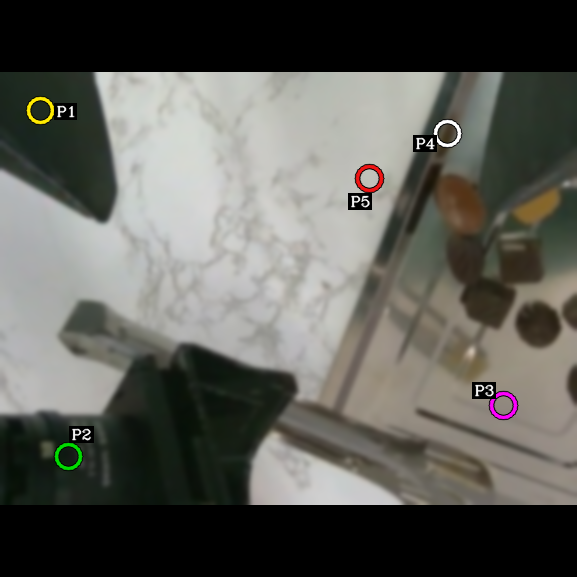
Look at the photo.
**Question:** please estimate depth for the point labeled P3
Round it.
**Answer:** 46 cm

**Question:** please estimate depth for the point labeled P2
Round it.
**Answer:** 25 cm

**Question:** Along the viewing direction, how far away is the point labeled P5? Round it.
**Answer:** 41 cm

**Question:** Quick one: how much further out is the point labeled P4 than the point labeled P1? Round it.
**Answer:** 28 cm

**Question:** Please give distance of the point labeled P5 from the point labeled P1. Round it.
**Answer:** 32 cm

